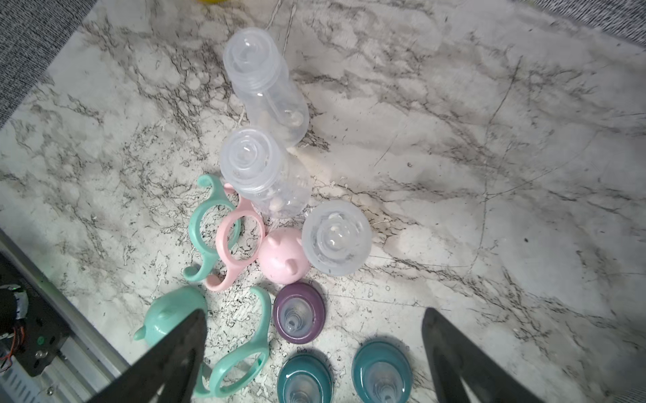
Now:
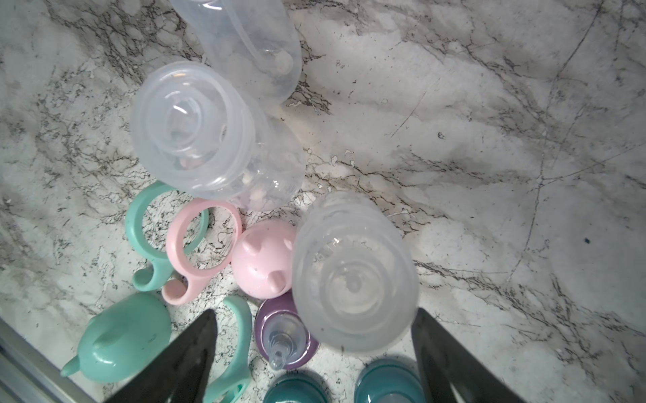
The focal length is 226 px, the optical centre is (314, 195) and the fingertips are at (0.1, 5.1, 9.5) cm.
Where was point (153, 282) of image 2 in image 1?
[200, 272]
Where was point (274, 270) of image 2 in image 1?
[289, 258]
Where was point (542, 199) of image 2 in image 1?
[488, 209]
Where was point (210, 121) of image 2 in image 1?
[261, 155]
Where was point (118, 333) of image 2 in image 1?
[174, 309]
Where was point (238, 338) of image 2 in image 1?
[260, 321]
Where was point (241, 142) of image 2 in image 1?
[275, 165]
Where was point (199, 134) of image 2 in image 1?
[254, 161]
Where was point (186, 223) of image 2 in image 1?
[229, 226]
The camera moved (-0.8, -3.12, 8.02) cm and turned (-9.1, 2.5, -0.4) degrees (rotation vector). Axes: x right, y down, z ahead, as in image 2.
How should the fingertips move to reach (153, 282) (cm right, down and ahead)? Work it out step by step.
Match in image 1: (200, 272)
Lens distortion: small
With the camera's turn undone = (200, 272) rotated by (9.1, -2.5, 0.4) degrees = (192, 234)
Disparity in y = 234 − 282 = -48 px
Pixels from centre = 234 − 195 = 39 px
Depth = (focal length × move down − pixels from centre × move ahead) / disparity = (226 × (-3.12) − 39 × 8.02) / (-48) = (-705.12 − 312.78) / (-48) = -1017.9 / (-48) = 21.2 cm
Right of the camera ≈ -15.1 cm
Down from the camera ≈ 7.6 cm
From the fingertips = (right, down, depth) − fingertips = (-15.1, 7.6, 21.2) − (0.1, 5.1, 9.5) = (-15.2, 2.5, 11.7) cm
Is that point where the fingertips would close? no
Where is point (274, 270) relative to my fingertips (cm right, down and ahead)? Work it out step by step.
Match in image 1: (289, 258)
Lens distortion: small
With the camera's turn undone = (289, 258) rotated by (9.1, -2.5, 0.4) degrees = (280, 221)
Disparity in y = 221 − 270 = -49 px
Pixels from centre = 221 − 195 = 26 px
Depth = (focal length × move down − pixels from centre × move ahead) / disparity = (226 × (-3.12) − 26 × 8.02) / (-49) = (-705.12 − 208.52) / (-49) = -913.64 / (-49) = 18.6 cm
Right of the camera ≈ -3.4 cm
Down from the camera ≈ 5.8 cm
From the fingertips = (right, down, depth) − fingertips = (-3.4, 5.8, 18.6) − (0.1, 5.1, 9.5) = (-3.5, 0.7, 9.1) cm
Is that point where the fingertips would close? no
